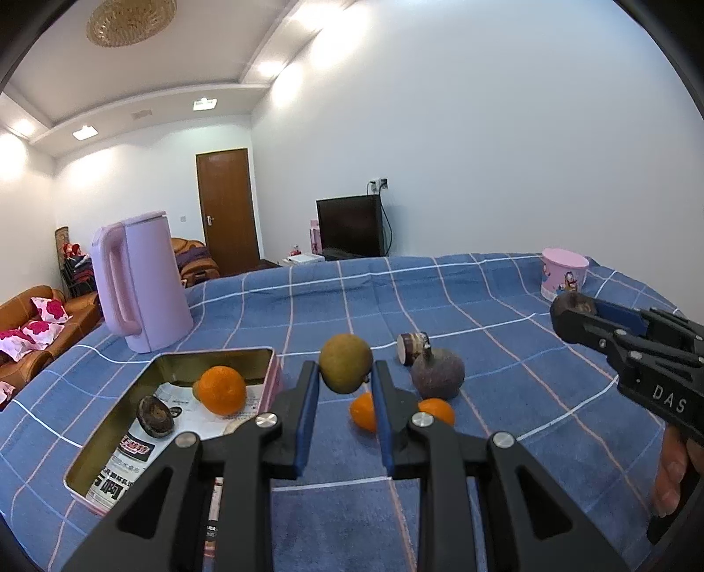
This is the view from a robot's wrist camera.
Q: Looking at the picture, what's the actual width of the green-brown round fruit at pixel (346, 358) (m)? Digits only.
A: 0.023
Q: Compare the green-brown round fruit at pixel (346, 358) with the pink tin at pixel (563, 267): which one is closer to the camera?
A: green-brown round fruit
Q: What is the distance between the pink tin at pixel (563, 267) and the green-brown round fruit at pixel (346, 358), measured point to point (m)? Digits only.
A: 0.452
